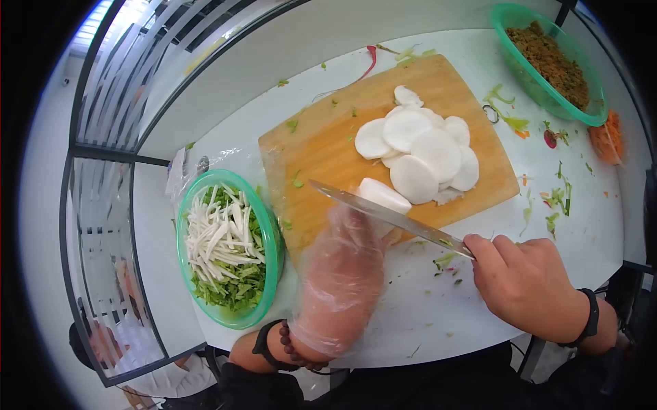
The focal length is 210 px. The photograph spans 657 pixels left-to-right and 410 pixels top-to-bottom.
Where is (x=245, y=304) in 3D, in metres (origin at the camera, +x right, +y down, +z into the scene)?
(-0.140, 0.130, 0.271)

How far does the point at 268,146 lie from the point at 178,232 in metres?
0.226

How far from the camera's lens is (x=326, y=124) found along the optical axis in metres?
0.263

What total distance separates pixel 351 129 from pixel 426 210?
136 millimetres

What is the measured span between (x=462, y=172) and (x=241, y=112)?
0.391 m

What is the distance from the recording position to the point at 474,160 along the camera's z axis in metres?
0.198

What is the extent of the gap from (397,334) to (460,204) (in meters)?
0.187

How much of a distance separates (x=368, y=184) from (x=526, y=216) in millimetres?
219

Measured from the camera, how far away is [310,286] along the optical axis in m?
0.179

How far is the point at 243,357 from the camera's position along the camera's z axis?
0.226 metres

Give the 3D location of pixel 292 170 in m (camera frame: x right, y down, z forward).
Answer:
(-0.066, -0.064, 0.280)

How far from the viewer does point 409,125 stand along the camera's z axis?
0.657ft

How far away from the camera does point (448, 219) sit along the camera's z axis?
21.5 centimetres

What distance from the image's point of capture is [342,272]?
0.174 m

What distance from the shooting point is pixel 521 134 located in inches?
7.50

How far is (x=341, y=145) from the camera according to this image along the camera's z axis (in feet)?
0.843

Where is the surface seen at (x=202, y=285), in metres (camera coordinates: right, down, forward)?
(-0.213, 0.106, 0.263)
